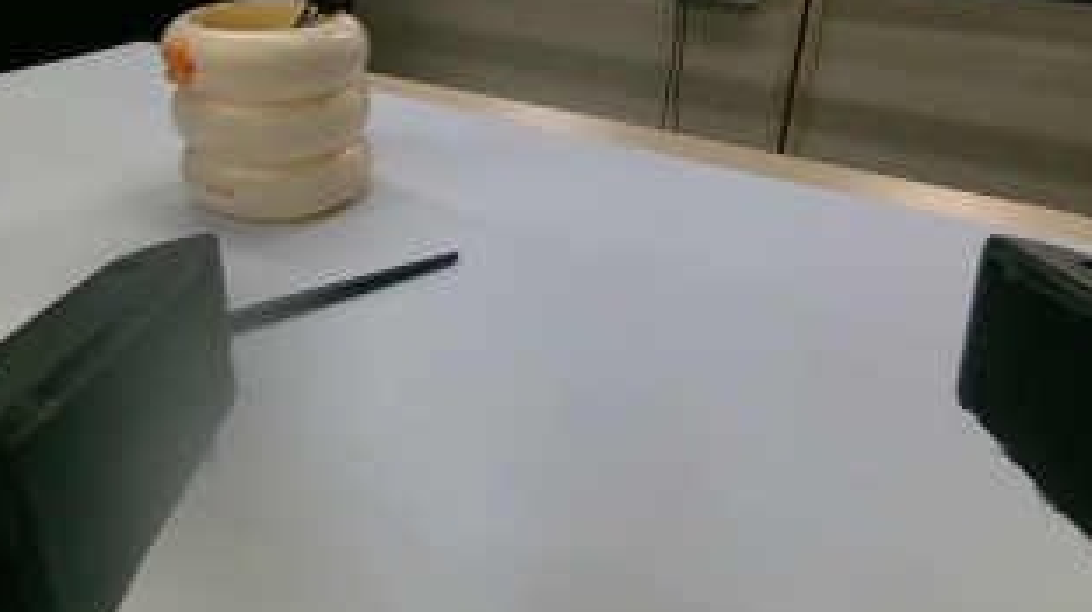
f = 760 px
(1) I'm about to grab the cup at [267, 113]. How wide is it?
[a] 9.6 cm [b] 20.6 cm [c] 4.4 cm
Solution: a
